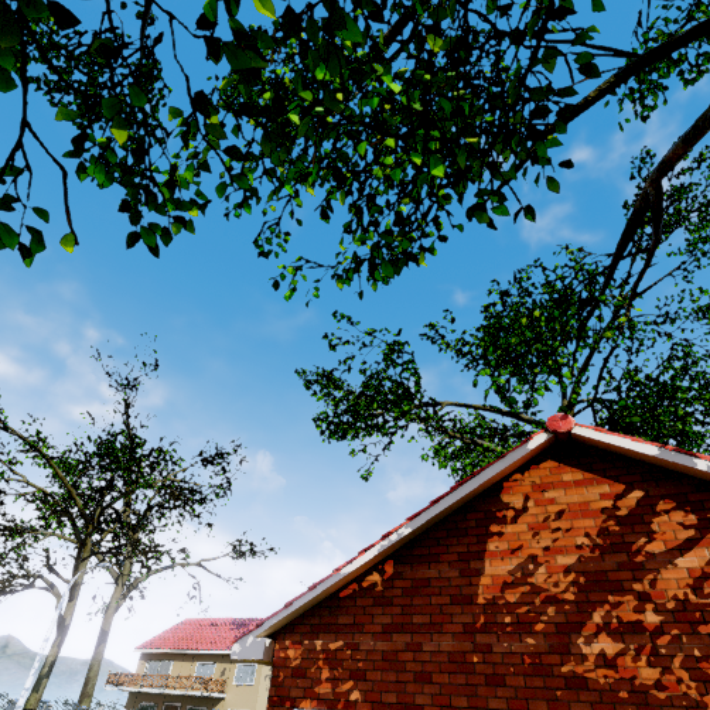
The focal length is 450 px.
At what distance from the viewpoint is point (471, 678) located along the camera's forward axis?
19.2ft

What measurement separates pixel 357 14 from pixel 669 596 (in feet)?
24.5

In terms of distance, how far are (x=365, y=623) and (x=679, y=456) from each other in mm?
5277

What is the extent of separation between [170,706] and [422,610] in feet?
134

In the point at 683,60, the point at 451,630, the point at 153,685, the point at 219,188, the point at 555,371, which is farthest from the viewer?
the point at 153,685

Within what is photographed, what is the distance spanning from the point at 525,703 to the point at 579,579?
1.74m

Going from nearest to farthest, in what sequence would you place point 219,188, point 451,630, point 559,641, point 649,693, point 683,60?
point 219,188
point 649,693
point 559,641
point 451,630
point 683,60

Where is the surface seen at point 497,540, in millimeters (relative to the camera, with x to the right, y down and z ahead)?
(2219, 2920, 6821)

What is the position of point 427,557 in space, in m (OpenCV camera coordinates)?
(1.19, 3.31, 7.08)

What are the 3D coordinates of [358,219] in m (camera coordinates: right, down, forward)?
(0.06, -1.73, 6.05)

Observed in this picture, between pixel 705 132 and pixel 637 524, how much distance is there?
6.76 meters

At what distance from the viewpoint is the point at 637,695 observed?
510 cm

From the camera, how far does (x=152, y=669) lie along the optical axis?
39.7 metres

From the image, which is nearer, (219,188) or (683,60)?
(219,188)

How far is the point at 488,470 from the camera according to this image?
7284 millimetres

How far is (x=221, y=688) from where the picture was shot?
33.8 meters

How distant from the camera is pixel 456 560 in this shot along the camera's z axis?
6883 mm

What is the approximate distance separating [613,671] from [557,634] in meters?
0.70

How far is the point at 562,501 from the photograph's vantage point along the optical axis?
268 inches

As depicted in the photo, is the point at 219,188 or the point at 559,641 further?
the point at 559,641

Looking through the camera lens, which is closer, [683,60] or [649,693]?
[649,693]

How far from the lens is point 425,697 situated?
5924 millimetres

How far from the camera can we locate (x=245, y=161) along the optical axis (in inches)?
265
